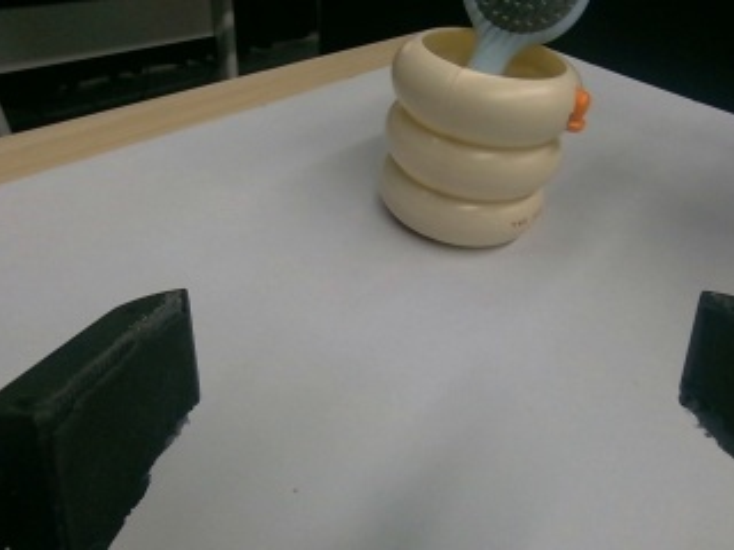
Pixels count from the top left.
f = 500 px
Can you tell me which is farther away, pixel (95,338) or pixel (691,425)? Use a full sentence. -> Out of pixel (95,338) and pixel (691,425), the one further from the camera is pixel (691,425).
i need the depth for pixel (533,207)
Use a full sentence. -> Pixel (533,207) has a depth from the camera of 11.2 inches.
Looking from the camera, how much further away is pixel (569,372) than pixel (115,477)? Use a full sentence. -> Subtracting the depth of pixel (115,477) from that of pixel (569,372) gives 6.6 inches.
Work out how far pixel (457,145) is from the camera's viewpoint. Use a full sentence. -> The z-distance from the camera to pixel (457,145) is 9.9 inches.
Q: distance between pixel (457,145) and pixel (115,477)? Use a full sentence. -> The distance from pixel (457,145) to pixel (115,477) is 8.7 inches.
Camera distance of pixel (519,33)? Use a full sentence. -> The depth of pixel (519,33) is 9.8 inches.
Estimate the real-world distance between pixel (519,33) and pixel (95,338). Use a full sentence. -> The 3D distance between pixel (519,33) and pixel (95,338) comes to 9.9 inches.
